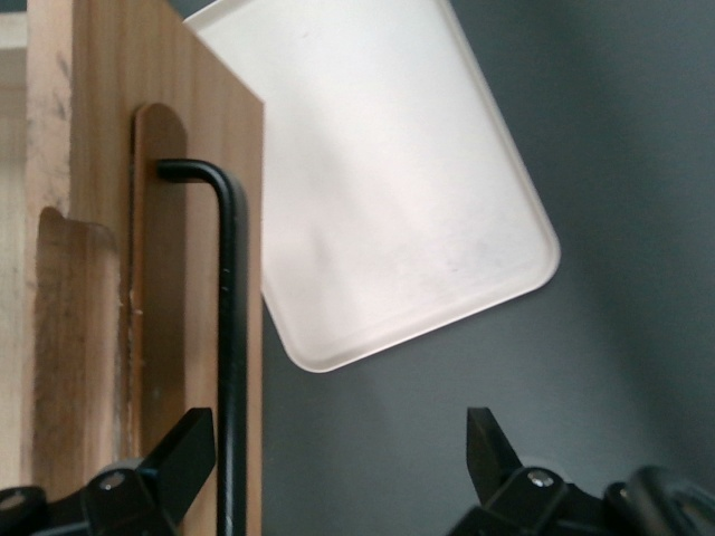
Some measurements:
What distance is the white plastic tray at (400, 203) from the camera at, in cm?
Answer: 41.5 centimeters.
